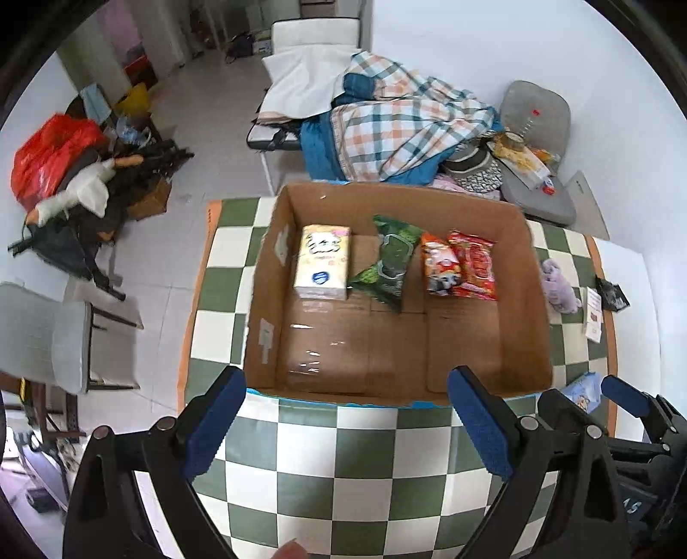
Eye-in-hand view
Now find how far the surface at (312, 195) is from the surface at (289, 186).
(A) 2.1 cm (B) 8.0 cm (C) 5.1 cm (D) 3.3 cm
D
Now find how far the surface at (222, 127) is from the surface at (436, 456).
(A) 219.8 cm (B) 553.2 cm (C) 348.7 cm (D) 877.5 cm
A
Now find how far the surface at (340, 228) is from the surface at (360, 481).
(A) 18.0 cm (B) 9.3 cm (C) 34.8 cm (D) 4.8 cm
C
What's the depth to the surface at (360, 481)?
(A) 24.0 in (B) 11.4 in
B
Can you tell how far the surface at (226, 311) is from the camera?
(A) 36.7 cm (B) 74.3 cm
A
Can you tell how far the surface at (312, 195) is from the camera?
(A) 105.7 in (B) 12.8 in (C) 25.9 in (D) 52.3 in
B
